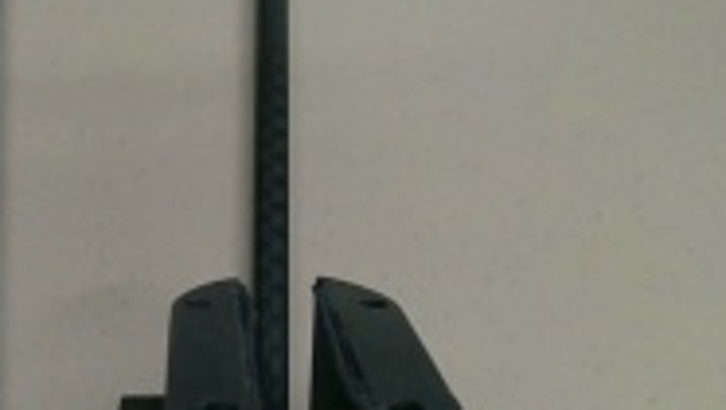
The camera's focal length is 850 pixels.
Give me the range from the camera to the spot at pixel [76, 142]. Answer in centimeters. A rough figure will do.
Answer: 14 cm
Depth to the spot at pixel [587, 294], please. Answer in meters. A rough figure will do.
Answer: 0.15 m
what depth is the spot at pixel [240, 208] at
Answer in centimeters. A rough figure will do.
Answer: 14 cm
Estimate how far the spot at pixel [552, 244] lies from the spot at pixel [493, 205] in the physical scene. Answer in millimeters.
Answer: 12 mm
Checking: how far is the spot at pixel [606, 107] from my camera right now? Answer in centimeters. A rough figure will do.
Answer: 18 cm
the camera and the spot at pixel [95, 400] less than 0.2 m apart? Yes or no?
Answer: yes
